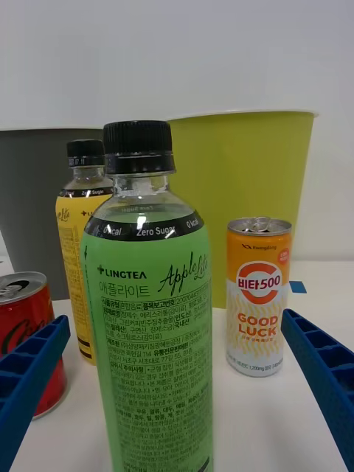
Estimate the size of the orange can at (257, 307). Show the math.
Real size ≈ 14.0 cm
Edges: (257, 376), (259, 217)
Apparent size = √((259 - 257)² + (376 - 217)²) = 159 px
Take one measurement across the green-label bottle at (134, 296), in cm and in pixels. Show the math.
Real size ≈ 5.5 cm
Edges: (88, 298), (210, 295)
Apparent size = √((210 - 88)² + (298 - 295)²) = 122 px
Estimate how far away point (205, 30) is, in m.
0.414
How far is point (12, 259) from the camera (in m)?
0.409
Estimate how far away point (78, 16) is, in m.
0.431
